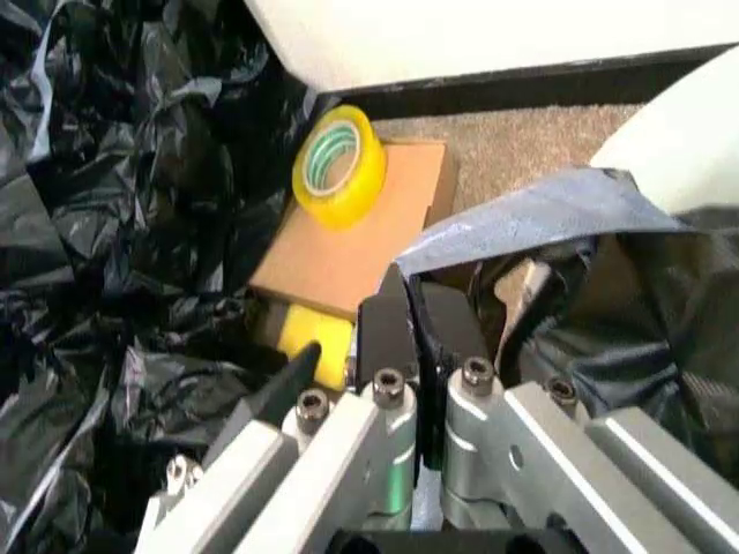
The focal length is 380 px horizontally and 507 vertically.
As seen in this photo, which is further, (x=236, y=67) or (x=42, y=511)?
(x=236, y=67)

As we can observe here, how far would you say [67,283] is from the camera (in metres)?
0.478

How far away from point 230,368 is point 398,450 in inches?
12.82

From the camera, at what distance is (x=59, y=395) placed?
337mm

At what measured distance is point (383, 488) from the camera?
0.272 feet

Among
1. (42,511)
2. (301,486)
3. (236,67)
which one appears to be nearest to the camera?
(301,486)

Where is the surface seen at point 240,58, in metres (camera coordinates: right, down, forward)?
(-0.180, -0.238, 0.539)

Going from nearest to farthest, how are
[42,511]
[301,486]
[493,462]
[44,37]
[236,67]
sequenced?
1. [301,486]
2. [493,462]
3. [42,511]
4. [44,37]
5. [236,67]

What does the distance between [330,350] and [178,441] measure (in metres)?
0.187

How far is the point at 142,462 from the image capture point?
0.338 meters

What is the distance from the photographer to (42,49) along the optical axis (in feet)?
1.367

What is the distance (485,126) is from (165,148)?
418mm

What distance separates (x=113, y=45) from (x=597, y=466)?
559mm

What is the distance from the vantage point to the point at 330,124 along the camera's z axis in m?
0.514

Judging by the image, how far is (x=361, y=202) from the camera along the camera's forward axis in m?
0.481

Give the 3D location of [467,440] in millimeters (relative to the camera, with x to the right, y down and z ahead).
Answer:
(23, 28, 86)

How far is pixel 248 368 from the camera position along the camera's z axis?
398 mm

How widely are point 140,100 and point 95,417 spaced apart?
0.912 feet

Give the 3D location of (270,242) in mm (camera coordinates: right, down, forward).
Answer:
(-135, -39, 537)

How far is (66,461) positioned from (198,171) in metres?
0.290

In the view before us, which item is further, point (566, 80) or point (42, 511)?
point (566, 80)

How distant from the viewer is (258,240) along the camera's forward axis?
536mm

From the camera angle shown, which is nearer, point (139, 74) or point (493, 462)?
point (493, 462)
